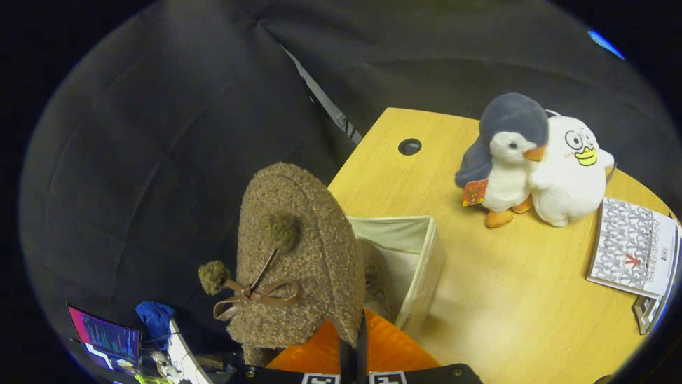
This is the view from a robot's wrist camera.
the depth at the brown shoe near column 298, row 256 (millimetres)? About 125 mm.
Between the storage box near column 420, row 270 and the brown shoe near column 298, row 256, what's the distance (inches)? About 5.3 in.
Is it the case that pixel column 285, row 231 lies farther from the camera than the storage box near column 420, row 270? no
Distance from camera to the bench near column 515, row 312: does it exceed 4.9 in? yes
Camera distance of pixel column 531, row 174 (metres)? I'd say 0.226 m.
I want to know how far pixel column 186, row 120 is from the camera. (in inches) Roughly 19.5 in.
